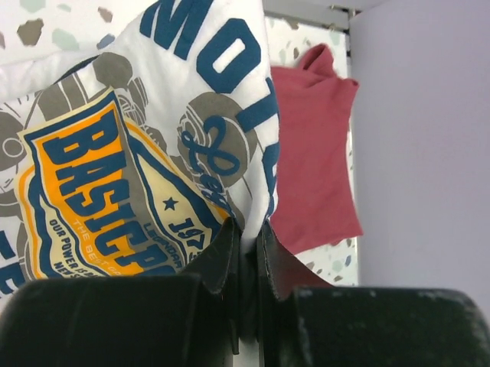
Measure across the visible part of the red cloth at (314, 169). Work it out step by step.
Physical size ≈ 22.4 cm
Edges: (311, 49), (317, 246)
Size in pixels = √((317 - 311)² + (246 - 49)²) = 197 px
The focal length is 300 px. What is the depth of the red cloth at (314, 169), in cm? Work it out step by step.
Depth = focal length · physical size / size in pixels = 300 · 22.4 / 197 = 34.1 cm
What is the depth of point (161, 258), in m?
0.170
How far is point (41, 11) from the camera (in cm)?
20.2
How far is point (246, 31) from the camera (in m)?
0.106
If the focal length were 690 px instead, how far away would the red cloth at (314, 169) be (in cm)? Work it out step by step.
Depth = focal length · physical size / size in pixels = 690 · 22.4 / 197 = 78.5 cm
